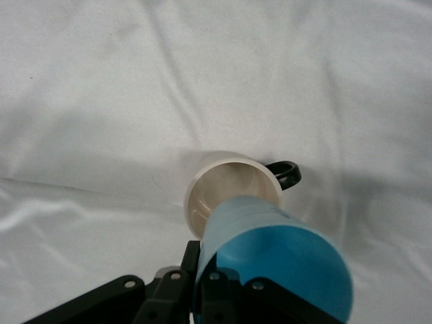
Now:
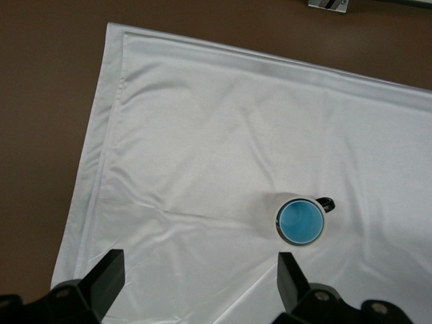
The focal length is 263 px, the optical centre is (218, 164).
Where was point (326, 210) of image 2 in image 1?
[283, 184]
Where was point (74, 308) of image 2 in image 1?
on the gripper
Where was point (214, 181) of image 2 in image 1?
[93, 129]
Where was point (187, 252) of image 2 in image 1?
[53, 248]
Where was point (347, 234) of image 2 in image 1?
[314, 221]
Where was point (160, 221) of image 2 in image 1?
[0, 195]
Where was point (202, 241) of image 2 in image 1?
[76, 230]
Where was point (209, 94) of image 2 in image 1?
out of view
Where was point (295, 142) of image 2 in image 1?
[239, 63]
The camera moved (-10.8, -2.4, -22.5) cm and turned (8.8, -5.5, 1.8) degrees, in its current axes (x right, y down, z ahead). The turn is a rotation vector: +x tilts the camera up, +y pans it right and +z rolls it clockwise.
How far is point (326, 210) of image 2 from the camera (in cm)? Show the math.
In image 1: (283, 184)
Lens distortion: small
Without the rotation = (283, 184) rotated by (-8.8, 5.5, -1.8) degrees = (314, 224)
Parallax in y = 224 - 210 = 14 px
Pixels from centre = 224 - 164 = 60 px
Depth = (focal length * move down - pixels from centre * move ahead) / parallax = (263 * (-2.4) - 60 * (-22.5)) / 14 = (-631.2 - (-1350)) / 14 = 718.8 / 14 = 51.3 cm
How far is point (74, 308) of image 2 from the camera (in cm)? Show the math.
In image 1: it moves with the camera, so can't triangulate
Estimated depth: about 9.3 cm
